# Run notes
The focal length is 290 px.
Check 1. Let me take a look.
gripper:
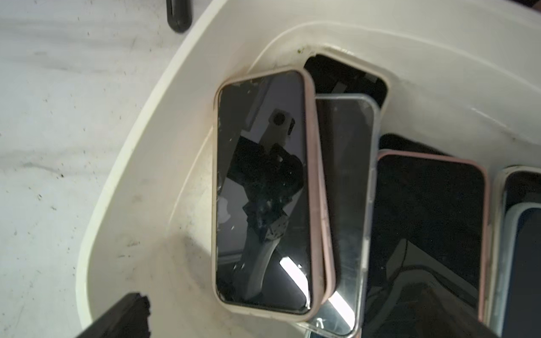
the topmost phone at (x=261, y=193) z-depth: 8.4 inches
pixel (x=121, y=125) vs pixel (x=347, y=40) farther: Pixel (x=121, y=125)
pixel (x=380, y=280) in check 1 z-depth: 8.1 inches
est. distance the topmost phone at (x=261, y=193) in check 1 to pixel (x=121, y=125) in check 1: 6.5 inches
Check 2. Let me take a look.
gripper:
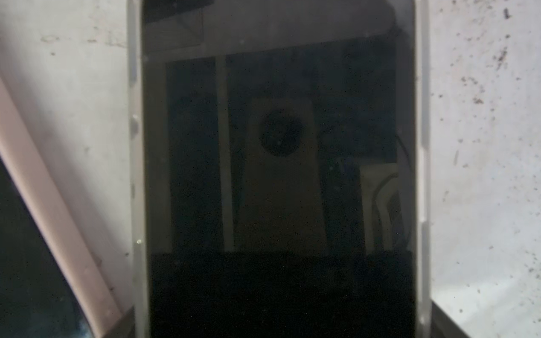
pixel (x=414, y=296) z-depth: 3.0 inches
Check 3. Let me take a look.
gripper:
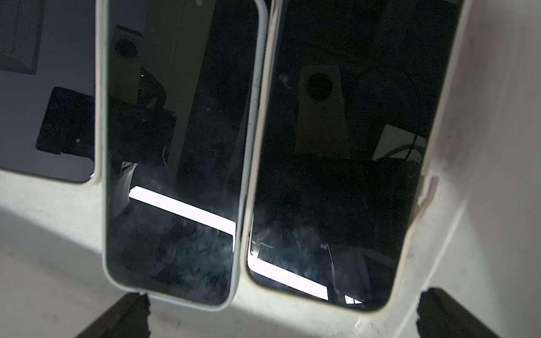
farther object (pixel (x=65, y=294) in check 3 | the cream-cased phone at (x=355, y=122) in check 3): Pixel (x=65, y=294) in check 3
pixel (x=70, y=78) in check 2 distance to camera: 3.4 inches
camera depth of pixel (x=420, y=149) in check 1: 8.6 inches
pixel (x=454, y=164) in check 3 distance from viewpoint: 5.5 inches
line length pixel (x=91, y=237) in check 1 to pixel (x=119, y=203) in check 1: 1.0 inches
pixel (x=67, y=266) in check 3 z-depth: 7.7 inches
